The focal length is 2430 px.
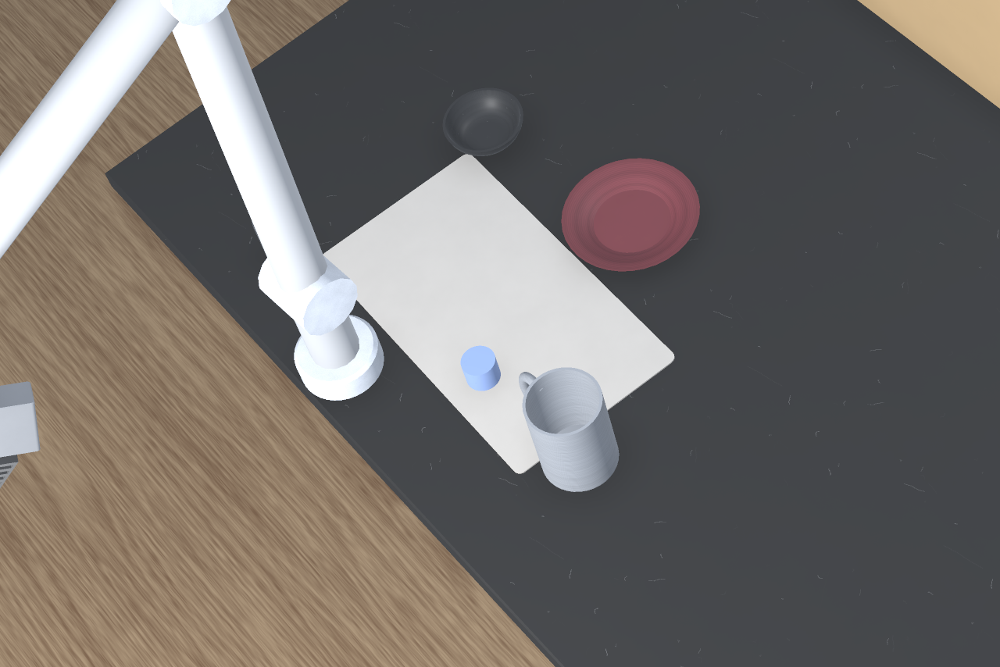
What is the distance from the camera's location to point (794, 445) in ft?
7.797

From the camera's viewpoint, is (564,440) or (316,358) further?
(316,358)

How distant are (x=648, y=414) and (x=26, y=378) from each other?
4.230ft

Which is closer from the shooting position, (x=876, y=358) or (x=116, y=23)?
(x=116, y=23)

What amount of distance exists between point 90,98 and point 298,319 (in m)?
0.422

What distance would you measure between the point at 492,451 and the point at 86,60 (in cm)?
63.2

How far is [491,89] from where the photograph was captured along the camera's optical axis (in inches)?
104.75

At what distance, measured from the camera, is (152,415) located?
10.991ft

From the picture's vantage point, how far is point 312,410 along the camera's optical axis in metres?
3.305

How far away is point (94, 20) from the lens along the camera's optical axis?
379.0 cm

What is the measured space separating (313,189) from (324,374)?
0.273 m

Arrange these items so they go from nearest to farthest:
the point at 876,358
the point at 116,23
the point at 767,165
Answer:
the point at 116,23
the point at 876,358
the point at 767,165

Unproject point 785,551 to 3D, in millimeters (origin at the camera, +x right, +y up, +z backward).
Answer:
(272, -208, -2314)

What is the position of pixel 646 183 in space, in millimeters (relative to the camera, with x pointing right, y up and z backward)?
(155, 158, -2576)

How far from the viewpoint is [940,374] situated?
7.841ft

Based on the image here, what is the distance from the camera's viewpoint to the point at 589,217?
2567 mm

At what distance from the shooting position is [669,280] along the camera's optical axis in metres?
2.513
